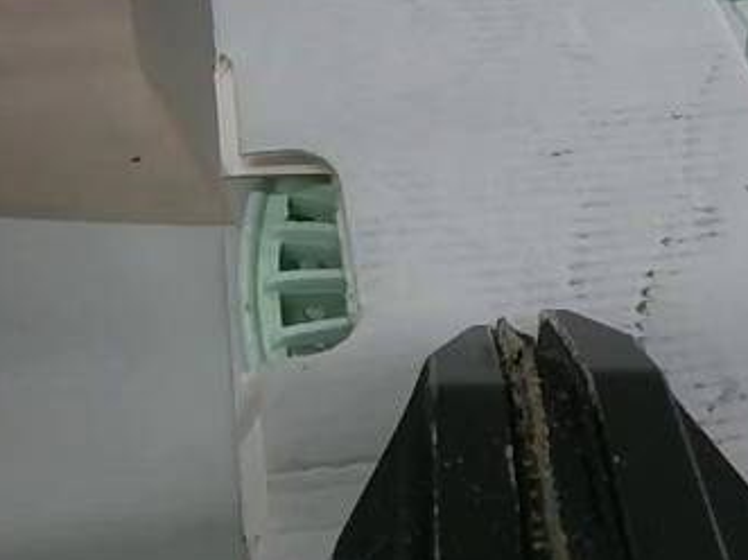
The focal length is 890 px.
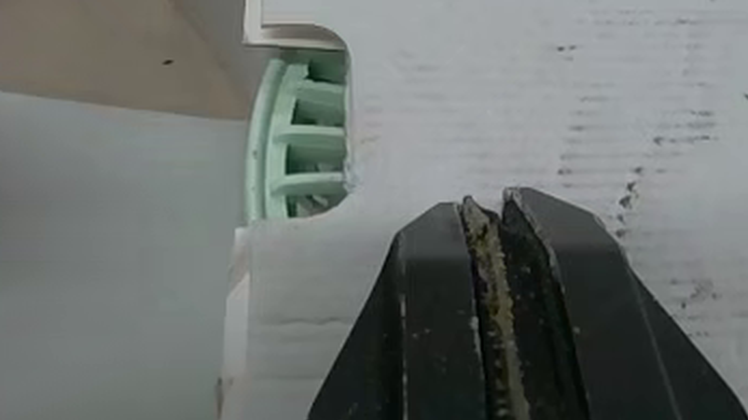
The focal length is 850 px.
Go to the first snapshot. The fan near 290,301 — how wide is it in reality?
1.4 centimetres.
